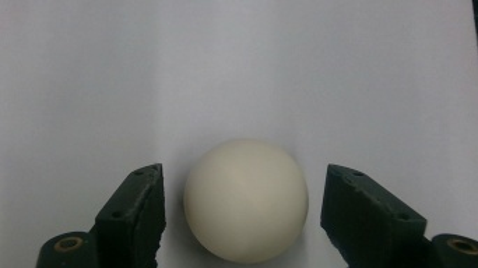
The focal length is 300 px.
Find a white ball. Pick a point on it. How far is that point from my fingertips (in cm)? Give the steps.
Where the fingertips would meet: at (243, 187), depth ≈ 11.4 cm
White ball: at (245, 198), depth ≈ 8.2 cm
Forward = object depth − fingertip depth = 8.2 − 11.4 = -3.2 cm
Right of the fingertips ≈ -0.2 cm
Down from the fingertips ≈ 0.1 cm
Distance = √(forward² + right² + down²) = √((-3.2)² + (-0.2)² + 0.1²) = 3.2 cm
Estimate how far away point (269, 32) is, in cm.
13.0
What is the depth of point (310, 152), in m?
0.125
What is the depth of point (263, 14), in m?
0.131
